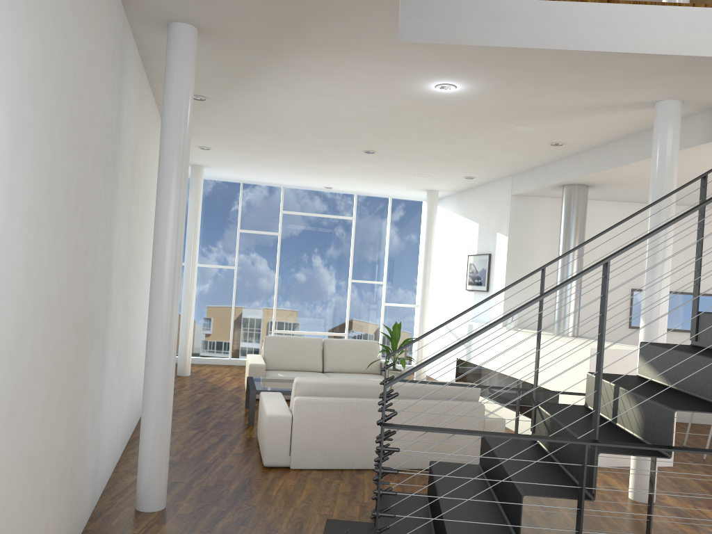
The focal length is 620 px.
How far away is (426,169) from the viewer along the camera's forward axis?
6.33 m

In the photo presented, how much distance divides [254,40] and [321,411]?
86.2 inches

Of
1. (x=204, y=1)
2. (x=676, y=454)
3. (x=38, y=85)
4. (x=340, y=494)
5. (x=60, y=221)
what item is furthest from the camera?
(x=676, y=454)

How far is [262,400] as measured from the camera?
4.25m

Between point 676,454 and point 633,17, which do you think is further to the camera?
point 676,454

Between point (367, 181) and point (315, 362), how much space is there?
2267 millimetres

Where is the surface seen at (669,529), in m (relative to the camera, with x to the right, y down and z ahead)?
(1.66, 1.30, 3.26)

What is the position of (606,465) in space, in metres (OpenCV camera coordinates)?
(1.79, 1.30, 4.40)

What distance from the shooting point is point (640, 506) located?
3596 millimetres

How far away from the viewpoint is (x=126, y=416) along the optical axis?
4.02 m

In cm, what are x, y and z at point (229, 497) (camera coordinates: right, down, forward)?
(-67, 115, 329)

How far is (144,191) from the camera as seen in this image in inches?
166

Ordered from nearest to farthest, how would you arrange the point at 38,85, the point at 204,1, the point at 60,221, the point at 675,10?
the point at 38,85 < the point at 60,221 < the point at 204,1 < the point at 675,10

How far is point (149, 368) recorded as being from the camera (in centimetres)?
302

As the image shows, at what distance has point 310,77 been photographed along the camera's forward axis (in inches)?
146

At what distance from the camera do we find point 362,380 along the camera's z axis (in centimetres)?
400

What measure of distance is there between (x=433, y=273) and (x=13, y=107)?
7.18 metres

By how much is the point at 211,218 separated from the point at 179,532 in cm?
573

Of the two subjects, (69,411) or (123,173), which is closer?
(69,411)

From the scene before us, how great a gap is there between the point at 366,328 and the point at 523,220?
119 inches

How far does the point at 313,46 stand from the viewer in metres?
3.22

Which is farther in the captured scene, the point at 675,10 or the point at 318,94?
the point at 318,94

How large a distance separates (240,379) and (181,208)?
428 cm
